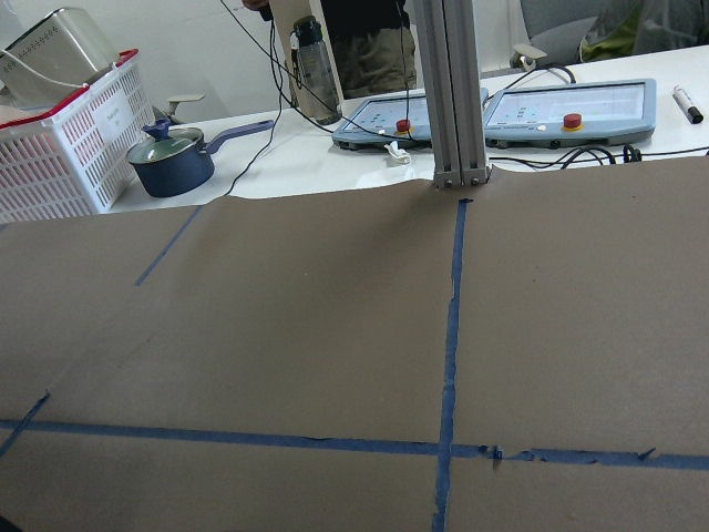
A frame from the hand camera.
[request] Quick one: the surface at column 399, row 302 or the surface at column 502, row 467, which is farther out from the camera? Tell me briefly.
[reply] Farther: the surface at column 399, row 302
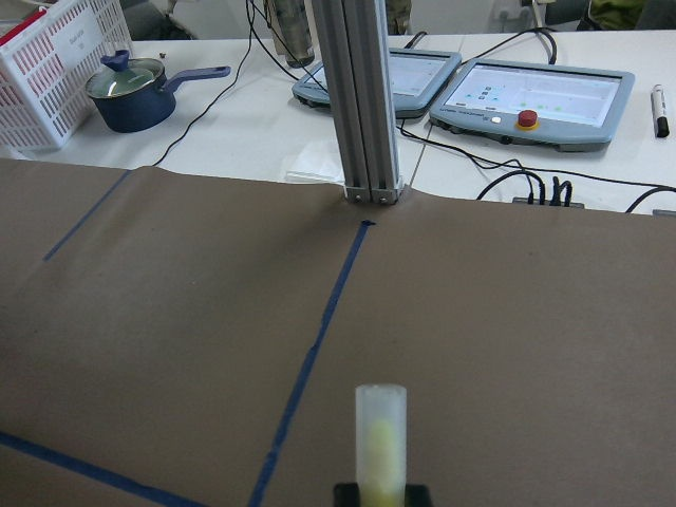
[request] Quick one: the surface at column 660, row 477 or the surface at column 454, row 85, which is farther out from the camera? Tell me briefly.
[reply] Farther: the surface at column 454, row 85
